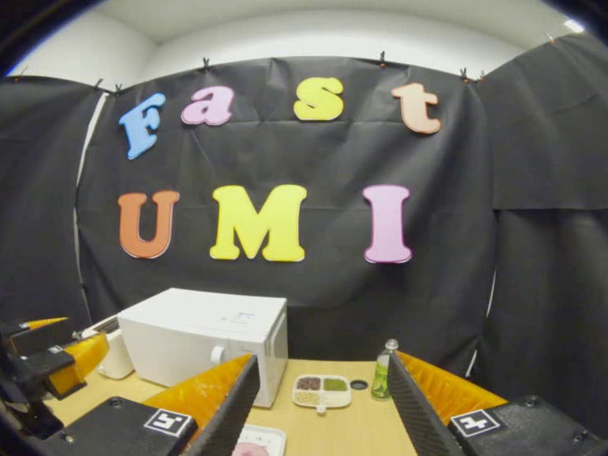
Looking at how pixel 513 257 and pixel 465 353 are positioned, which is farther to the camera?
pixel 465 353

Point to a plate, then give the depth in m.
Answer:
[257, 447], 0.344 m

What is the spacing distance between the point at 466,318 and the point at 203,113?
140.0 cm

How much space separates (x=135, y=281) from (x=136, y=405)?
1052 mm

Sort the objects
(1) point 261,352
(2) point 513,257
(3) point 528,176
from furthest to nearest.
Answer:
(2) point 513,257
(3) point 528,176
(1) point 261,352

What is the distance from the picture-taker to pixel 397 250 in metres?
0.842

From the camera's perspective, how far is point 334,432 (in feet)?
1.331

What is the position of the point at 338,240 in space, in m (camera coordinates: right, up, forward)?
(0.116, -0.049, 0.877)

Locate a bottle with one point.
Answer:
(382, 372)

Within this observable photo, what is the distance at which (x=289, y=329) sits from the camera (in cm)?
87.8

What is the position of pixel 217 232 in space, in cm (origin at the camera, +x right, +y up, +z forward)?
(-32.4, -1.5, 93.2)

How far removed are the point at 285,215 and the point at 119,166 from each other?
0.773 m

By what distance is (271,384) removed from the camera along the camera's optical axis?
51.9cm

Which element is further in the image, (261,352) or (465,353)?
(465,353)

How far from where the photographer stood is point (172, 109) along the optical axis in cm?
92.2

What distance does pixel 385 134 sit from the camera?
2.806ft

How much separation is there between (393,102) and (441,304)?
0.891m

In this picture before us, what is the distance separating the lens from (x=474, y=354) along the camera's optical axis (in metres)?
0.791

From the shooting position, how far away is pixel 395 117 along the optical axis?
0.853 m
